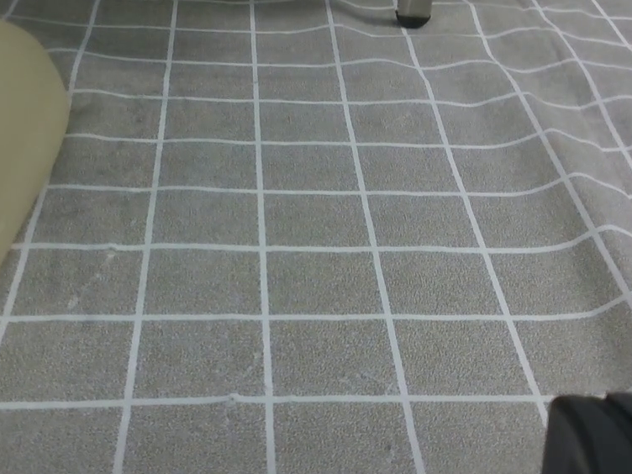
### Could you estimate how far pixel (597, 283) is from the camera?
About 320 mm.

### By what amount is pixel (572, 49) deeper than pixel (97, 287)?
About 182 mm.

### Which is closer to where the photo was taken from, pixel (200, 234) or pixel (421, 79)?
Pixel (200, 234).

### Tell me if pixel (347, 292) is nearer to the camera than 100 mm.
No.

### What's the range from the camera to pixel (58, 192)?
About 339 mm.

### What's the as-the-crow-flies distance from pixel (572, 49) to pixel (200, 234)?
About 280 mm.

